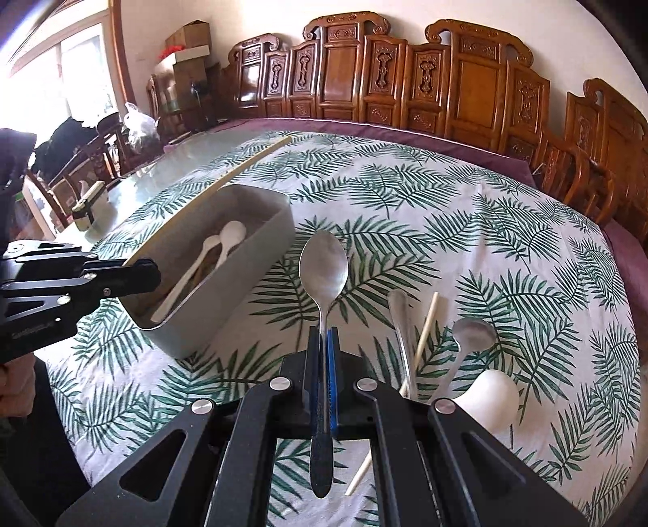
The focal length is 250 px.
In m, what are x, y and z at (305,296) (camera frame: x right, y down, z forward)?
(-0.016, 0.022, 0.241)

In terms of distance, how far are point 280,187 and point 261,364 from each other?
0.301m

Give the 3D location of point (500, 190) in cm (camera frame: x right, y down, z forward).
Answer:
(34.3, -16.1, 37.2)

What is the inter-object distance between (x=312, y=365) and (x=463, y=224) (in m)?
0.307

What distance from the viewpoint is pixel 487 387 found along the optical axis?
0.141 meters

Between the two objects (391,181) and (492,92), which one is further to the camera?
(492,92)

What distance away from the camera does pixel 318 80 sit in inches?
42.88

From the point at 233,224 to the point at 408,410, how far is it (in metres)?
0.291

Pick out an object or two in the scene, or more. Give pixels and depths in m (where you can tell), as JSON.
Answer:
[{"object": "metal utensil handle", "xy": [401, 320], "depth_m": 0.213}, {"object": "white ladle", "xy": [492, 395], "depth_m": 0.135}, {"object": "metal spoon", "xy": [324, 268], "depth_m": 0.148}, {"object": "small box", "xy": [87, 203]}, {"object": "grey bin", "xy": [259, 260], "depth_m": 0.245}]

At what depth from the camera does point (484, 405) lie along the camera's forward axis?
0.134 meters

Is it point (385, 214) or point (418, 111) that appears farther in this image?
point (418, 111)

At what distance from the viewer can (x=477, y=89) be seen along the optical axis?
0.709 m

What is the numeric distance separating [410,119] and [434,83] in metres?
0.229

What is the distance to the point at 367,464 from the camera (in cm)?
13.2

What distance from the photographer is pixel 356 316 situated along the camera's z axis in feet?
0.723

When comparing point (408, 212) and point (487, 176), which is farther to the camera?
point (487, 176)

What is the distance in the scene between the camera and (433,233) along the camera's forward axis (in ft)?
0.955

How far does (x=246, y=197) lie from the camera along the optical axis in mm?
310
